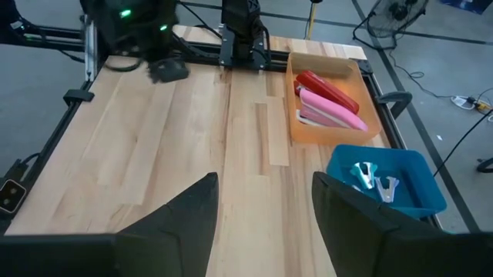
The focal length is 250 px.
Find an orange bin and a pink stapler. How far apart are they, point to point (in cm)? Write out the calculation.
Orange bin: pixel (336, 69), depth ≈ 68.6 cm
Pink stapler: pixel (326, 112), depth ≈ 54.5 cm
Offset in the image plane ≈ 15.4 cm
Depth offset = 68.6 - 54.5 = 14.1 cm
Total distance = √(offset in the image plane² + depth offset²) = √(15.4² + 14.1²) = 20.9 cm
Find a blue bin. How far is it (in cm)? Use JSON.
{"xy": [413, 175], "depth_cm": 50.9}
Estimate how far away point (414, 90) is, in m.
2.143
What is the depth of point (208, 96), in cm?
62.1
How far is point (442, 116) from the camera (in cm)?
197.3
